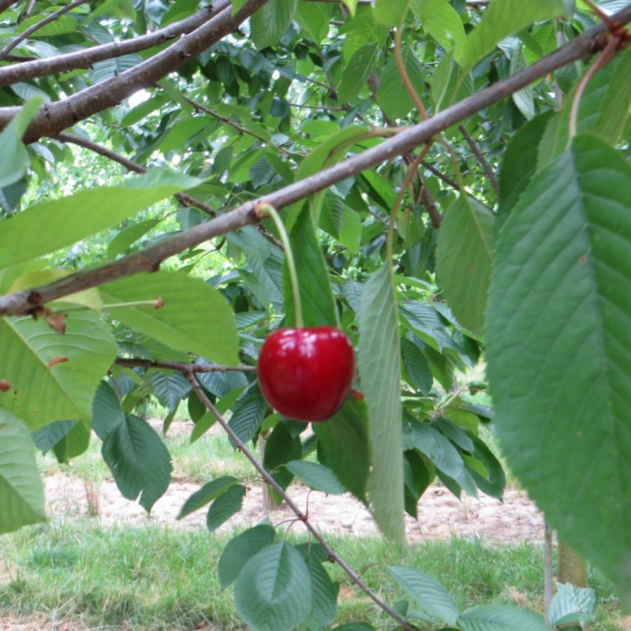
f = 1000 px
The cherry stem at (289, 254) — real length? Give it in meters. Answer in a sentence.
Lengthwise, the cherry stem at (289, 254) comes in at around 0.032 m.
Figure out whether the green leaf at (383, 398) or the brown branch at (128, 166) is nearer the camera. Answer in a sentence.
Looking at the brown branch at (128, 166) and the green leaf at (383, 398), what sits nearer the lens is the green leaf.
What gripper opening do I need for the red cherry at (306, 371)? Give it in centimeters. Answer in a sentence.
The red cherry at (306, 371) is approximately 2.5 cm in width.
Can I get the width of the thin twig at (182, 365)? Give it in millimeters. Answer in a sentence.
The real width of the thin twig at (182, 365) is roughly 5 mm.
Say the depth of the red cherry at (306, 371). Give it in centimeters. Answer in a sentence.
The red cherry at (306, 371) has a depth from the camera of 25.5 cm.
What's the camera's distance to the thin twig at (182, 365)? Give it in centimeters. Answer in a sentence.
From where the picture was taken, the thin twig at (182, 365) is about 49.8 cm away.
